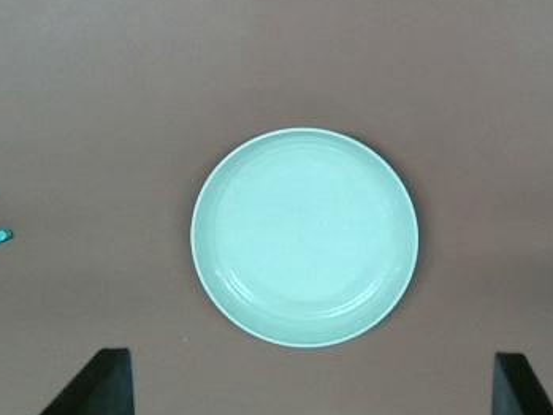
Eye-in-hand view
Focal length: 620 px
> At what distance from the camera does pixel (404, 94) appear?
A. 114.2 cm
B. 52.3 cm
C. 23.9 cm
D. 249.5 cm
B.
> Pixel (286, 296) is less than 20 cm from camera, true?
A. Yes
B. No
B.
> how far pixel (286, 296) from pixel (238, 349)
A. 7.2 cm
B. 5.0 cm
A.
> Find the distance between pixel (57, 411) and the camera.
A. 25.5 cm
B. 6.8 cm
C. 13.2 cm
C.
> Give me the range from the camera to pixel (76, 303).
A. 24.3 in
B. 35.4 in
A.
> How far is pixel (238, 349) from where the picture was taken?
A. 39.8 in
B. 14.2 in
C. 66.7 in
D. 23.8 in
D.
